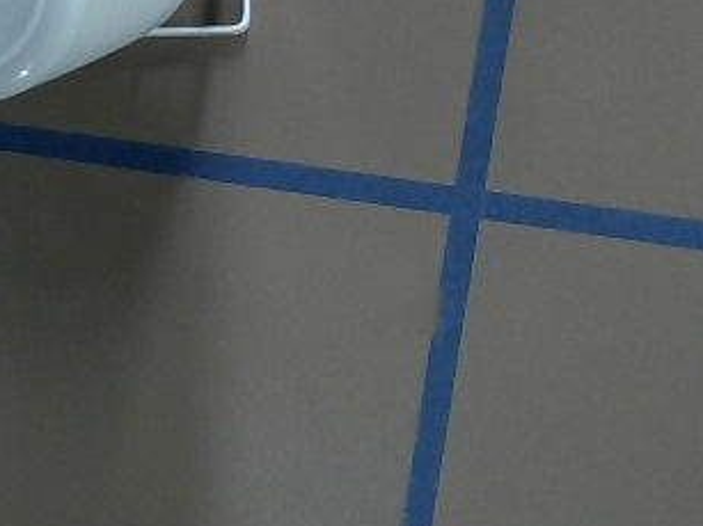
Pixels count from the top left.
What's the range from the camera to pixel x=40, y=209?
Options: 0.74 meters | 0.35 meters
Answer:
0.35 meters
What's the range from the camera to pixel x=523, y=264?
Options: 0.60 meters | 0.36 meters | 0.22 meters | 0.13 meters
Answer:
0.36 meters
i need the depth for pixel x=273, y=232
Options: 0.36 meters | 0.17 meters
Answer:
0.36 meters
